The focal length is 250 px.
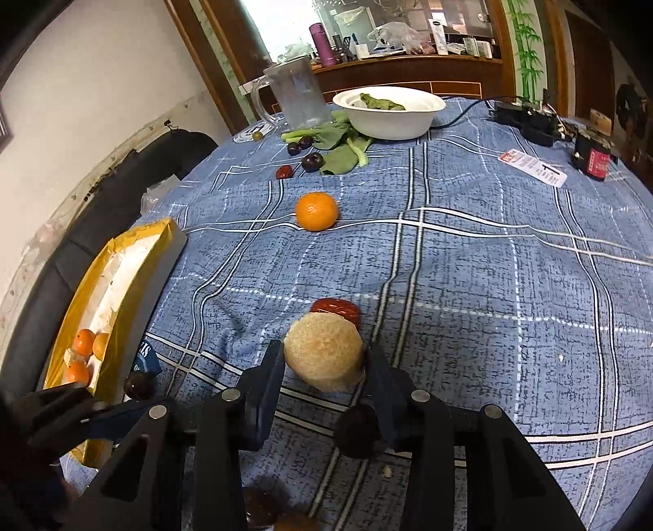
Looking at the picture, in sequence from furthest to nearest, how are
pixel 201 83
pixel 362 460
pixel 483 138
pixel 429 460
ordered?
pixel 201 83 > pixel 483 138 > pixel 362 460 > pixel 429 460

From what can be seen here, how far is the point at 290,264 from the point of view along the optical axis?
19.5 centimetres

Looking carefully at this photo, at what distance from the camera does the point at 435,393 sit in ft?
0.359

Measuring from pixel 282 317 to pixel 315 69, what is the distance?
111.9cm

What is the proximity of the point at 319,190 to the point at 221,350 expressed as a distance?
7.17 inches

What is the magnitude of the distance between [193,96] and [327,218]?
172.9 centimetres

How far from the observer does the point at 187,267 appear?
0.243m

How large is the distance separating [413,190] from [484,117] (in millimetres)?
277

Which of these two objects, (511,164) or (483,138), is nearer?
(511,164)

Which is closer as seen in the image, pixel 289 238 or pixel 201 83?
pixel 289 238

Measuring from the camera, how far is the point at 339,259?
0.183 metres

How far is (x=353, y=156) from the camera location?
0.277m

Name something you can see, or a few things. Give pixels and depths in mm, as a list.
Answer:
- yellow-rimmed tray [123,262]: 319 mm
- pale round fruit [323,356]: 107 mm
- loose orange [317,211]: 197 mm
- blue-checked counter [490,266]: 139 mm
- dark fruit [359,429]: 97 mm

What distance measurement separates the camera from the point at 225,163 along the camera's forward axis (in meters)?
0.427

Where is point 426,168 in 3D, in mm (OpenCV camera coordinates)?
(107, -116, 224)

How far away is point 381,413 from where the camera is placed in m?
0.080

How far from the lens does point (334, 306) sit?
0.142 meters

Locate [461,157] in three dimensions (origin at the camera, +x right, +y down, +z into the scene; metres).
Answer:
(0.156, -0.139, 0.225)
